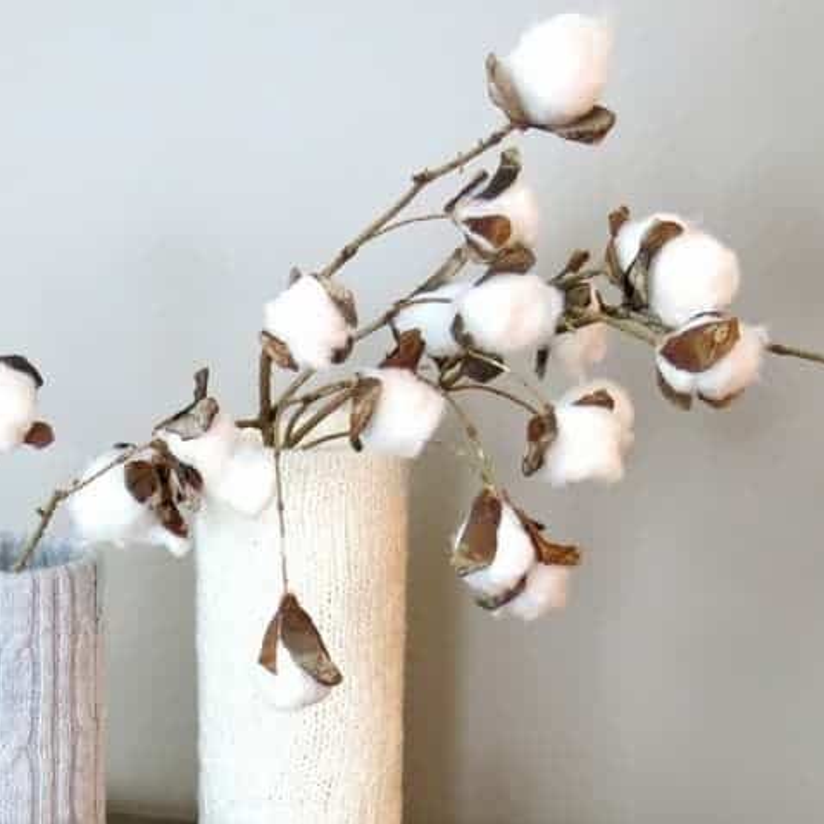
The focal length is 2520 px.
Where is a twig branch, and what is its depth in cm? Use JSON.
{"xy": [414, 193], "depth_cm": 114.5}
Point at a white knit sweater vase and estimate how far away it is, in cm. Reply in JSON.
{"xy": [331, 747], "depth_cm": 121.3}
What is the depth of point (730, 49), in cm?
127.9
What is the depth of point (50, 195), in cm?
141.7
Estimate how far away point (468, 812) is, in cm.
143.5
